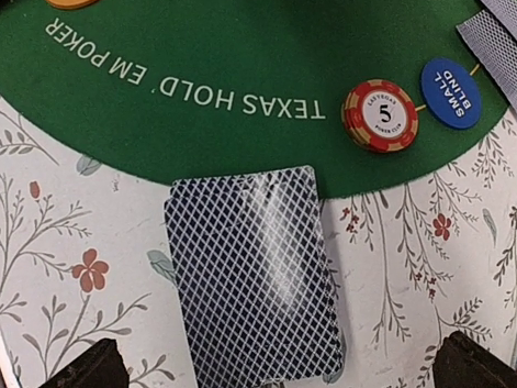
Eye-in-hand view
If a level laser beam moves downward across the image from its top, which of the blue small-blind button near (450, 91) or the face-down deck near (254, 277) does it cross first?
1: the blue small-blind button 2: the face-down deck
-> 1: the blue small-blind button
Sweeping a ruler's edge bottom-to-top across the picture, which object does it meet first, the red chip near (381, 113) or the face-down deck near (254, 277)?
1: the red chip 2: the face-down deck
-> 2: the face-down deck
Of the two upright gridlines in a rule-of-thirds overlay, which one, left or right, is more distant from the blue small-blind button near (450, 91)?
1: right 2: left
-> 2: left
In image coordinates where x increases rightward, what sign, positive or negative, does the horizontal displacement from the face-down deck near (254, 277) to the blue small-blind button near (450, 91) have?
1: positive 2: negative
-> 1: positive
If the robot pushed the face-down deck near (254, 277) sideways toward the red chip near (381, 113), would it push to the left or right, as seen by the camera?
1: right 2: left
-> 1: right
Is the claim 'the red chip near (381, 113) is not on the left side of the photo' correct?
1: no 2: yes
-> 2: yes
